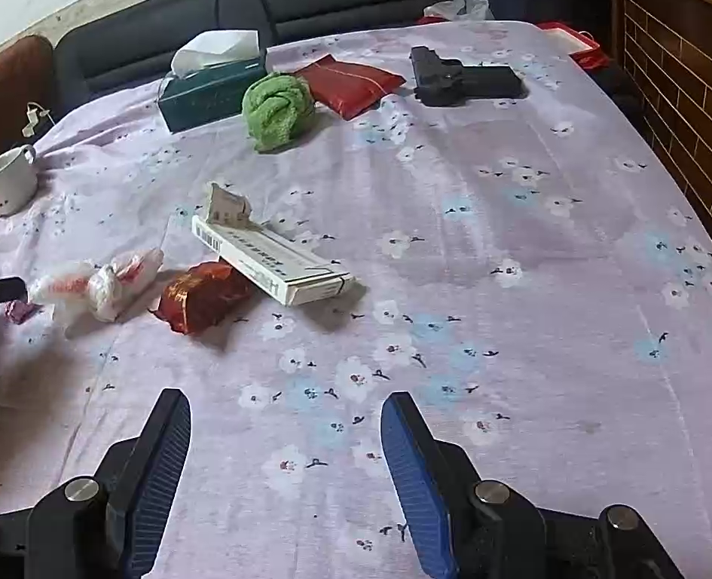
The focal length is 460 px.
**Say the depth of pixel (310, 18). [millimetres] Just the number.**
1345

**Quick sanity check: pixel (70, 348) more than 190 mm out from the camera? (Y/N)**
Y

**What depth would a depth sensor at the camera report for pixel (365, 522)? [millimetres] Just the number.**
190

